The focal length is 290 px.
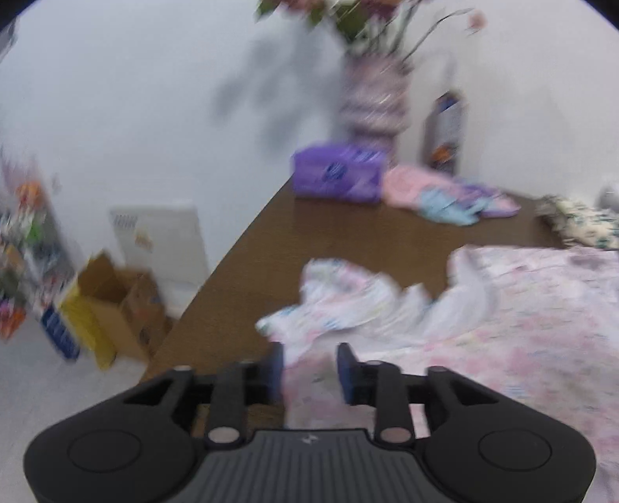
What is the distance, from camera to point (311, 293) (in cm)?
21.9

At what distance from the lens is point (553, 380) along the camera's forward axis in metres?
0.16

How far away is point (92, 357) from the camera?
1.01 metres

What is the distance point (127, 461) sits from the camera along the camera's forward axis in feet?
0.13

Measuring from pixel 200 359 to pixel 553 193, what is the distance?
31.56 inches

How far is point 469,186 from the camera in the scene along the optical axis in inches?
19.48

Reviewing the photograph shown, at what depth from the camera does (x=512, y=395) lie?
16.0 cm

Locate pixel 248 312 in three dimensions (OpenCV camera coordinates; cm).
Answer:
(-5.3, 5.2, 24.6)

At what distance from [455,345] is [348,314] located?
0.306ft

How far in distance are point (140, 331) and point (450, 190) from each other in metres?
1.10

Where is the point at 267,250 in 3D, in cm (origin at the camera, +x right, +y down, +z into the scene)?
(-4.7, -0.1, 32.6)

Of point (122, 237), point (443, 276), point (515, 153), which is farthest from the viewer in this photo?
point (122, 237)

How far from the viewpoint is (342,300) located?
0.687 feet

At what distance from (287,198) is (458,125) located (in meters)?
0.36

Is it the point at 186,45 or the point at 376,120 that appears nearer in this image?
the point at 376,120

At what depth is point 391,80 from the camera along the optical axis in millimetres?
430

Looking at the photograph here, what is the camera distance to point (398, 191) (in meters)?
0.44

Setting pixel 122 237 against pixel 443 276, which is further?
pixel 122 237

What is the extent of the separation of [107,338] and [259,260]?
1.09 metres

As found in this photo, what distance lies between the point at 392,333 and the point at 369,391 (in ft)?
0.39

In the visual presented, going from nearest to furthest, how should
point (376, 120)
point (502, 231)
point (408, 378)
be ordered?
point (408, 378)
point (502, 231)
point (376, 120)

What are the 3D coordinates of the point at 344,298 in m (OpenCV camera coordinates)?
(0.026, 0.034, 0.211)
